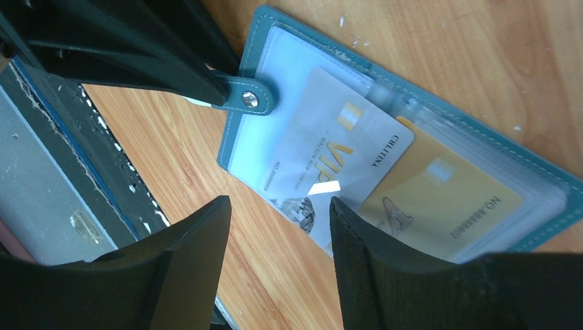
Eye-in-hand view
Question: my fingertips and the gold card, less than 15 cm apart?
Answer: yes

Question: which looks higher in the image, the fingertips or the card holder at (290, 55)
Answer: the card holder at (290, 55)

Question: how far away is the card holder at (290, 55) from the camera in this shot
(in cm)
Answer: 13.5

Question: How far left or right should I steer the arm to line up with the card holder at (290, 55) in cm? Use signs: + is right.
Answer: +0.6

